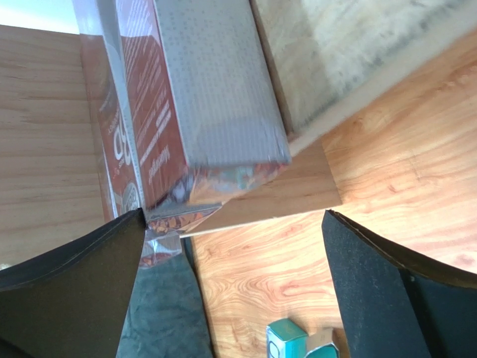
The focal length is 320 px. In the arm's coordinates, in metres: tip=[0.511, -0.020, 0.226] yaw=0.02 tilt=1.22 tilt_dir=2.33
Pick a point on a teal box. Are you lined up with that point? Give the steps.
Teal box: pixel (285, 334)
Going straight down, the gripper lands at: (471, 183)
Error right in the image ≈ -0.206 m
Error up in the image ≈ -0.234 m
Image right, in the arm's axes = (cos(yaw), sin(yaw)) = (cos(0.02), sin(0.02)) = (1.000, 0.020)
Image up, in the arm's axes = (-sin(yaw), cos(yaw)) = (-0.020, 1.000)
Move = error right × image right + error up × image up = -0.206 × (1.000, 0.020) + (-0.234) × (-0.020, 1.000) = (-0.201, -0.238) m
Goal = tip + move = (0.511, -0.020) + (-0.201, -0.238) = (0.310, -0.258) m
Distance to move = √((-0.201)² + (-0.238)²) = 0.312 m
Lined up (within 0.02 m)? 0.312 ≥ 0.02, so no
